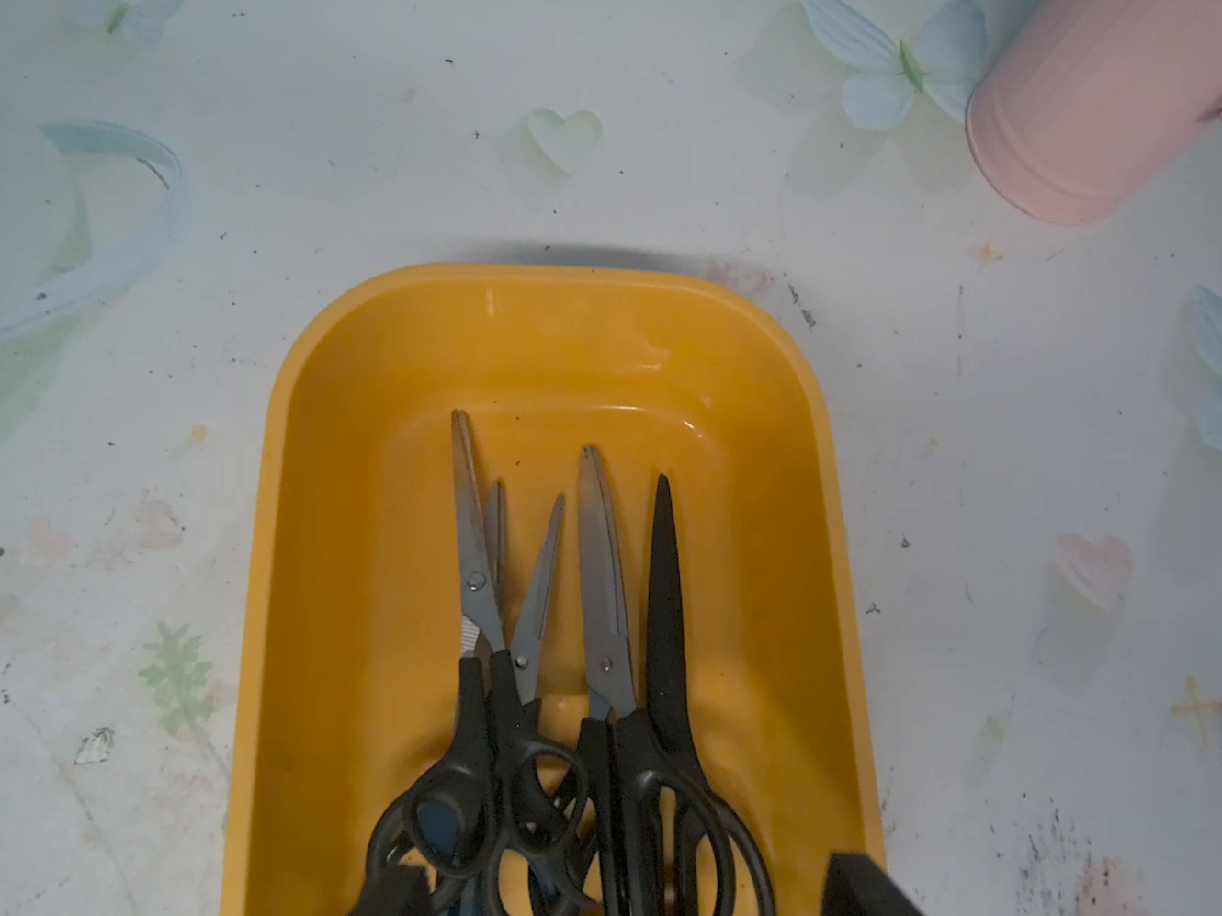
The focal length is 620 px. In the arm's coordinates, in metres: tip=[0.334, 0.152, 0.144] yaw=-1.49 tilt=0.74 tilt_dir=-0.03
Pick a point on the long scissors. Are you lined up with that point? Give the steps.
Long scissors: at (642, 757)
Going straight down, the gripper lands at: (577, 799)
Offset right in the picture ≈ 0.022 m
Offset up in the picture ≈ 0.010 m
Picture right, in the arm's axes = (cos(yaw), sin(yaw)) = (cos(-1.49), sin(-1.49)) = (0.081, -0.997)
Picture up, in the arm's axes = (-sin(yaw), cos(yaw)) = (0.997, 0.081)
Move = offset right × picture right + offset up × picture up = 0.022 × (0.081, -0.997) + 0.010 × (0.997, 0.081) = (0.012, -0.021) m
New position = tip + move = (0.334, 0.152) + (0.012, -0.021) = (0.346, 0.131) m
Distance to move = √(0.012² + (-0.021)²) = 0.024 m
Lined up (within 0.02 m)? 0.024 ≥ 0.02, so no
